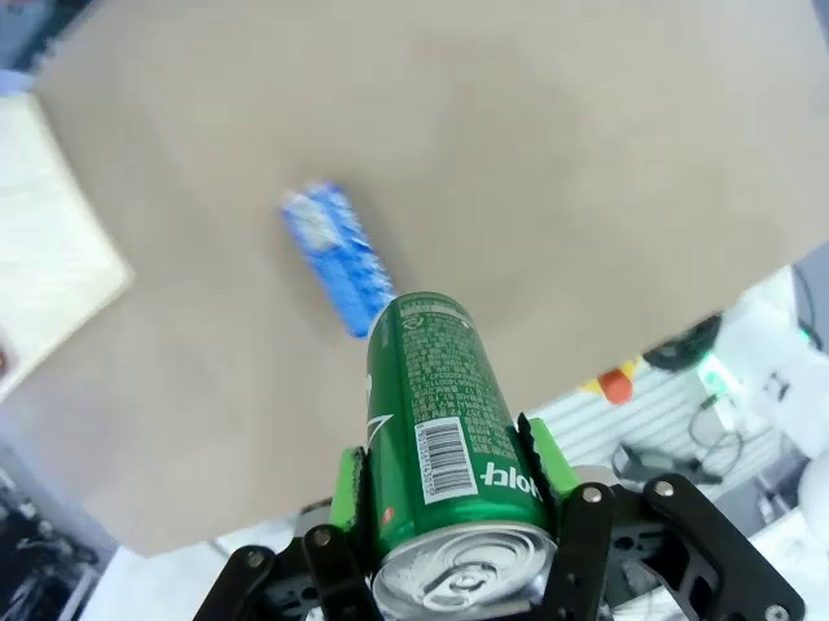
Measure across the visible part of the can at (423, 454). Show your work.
Actual span: about 4.3 cm
Opposite edges: (368, 457), (520, 450)
Apparent span = sqrt((520 - 368)^2 + (457 - 450)^2) = 152 px
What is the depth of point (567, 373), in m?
0.480
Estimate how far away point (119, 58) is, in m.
0.334
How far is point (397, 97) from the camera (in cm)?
36.7
